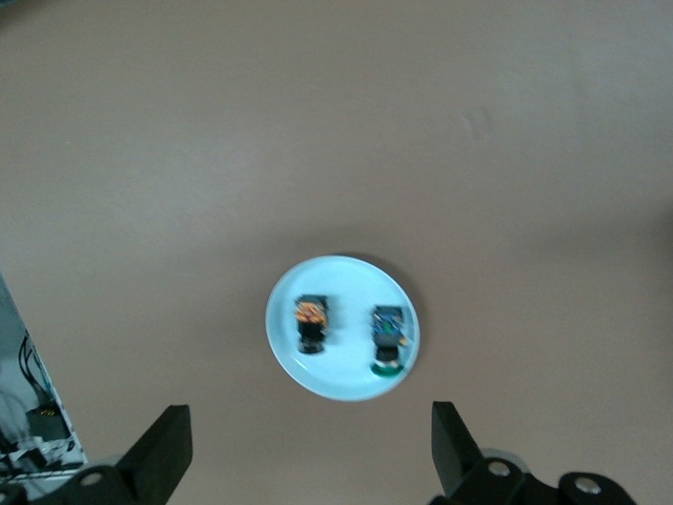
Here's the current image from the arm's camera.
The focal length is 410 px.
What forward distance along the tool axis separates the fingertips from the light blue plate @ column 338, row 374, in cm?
Close to 34.1 cm.
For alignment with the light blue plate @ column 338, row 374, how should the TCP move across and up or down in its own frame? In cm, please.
It's 0.7 cm to the right and 11.5 cm down in the gripper's frame.
